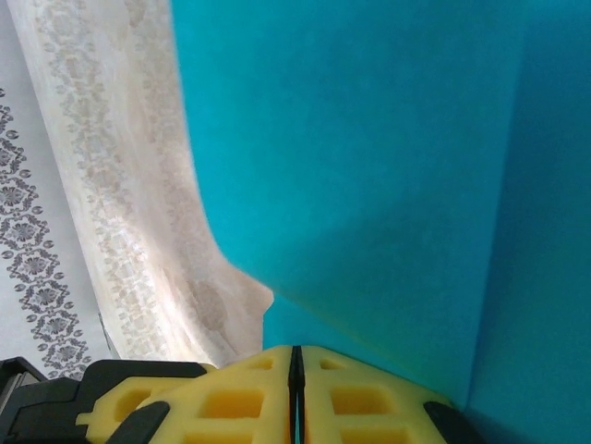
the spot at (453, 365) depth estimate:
0.062 m
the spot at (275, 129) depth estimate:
0.084 m
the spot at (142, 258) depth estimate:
0.236 m
